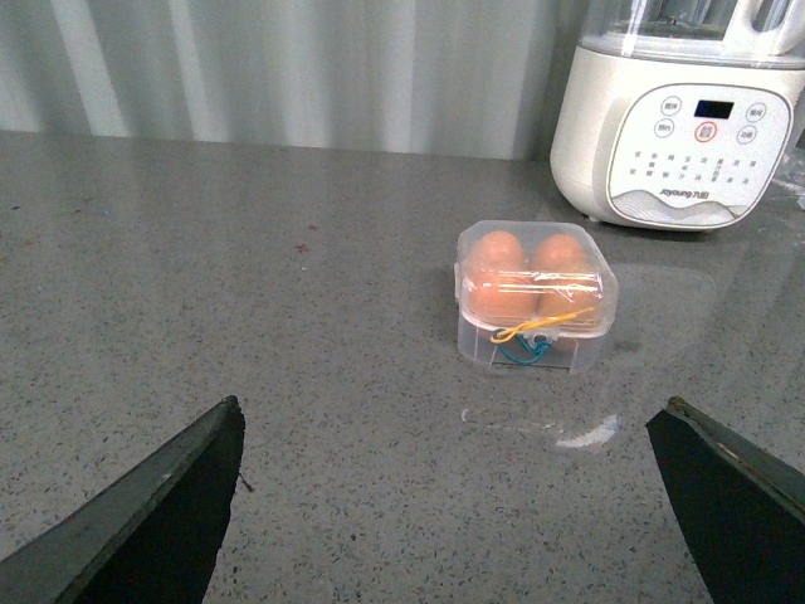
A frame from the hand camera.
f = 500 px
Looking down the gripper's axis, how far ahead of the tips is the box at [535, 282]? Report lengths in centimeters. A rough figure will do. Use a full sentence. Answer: Measured along the approach axis, the fingertips are short of the box at [535, 282] by 20cm.
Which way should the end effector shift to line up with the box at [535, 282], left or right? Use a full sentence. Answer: Aligning the TCP with the box at [535, 282] requires a shift to the right.
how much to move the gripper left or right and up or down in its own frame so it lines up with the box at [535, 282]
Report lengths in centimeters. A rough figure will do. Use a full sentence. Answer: To center the box at [535, 282] on the tool axis, the gripper moves 7cm right and 7cm down.
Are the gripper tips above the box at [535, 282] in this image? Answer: No.
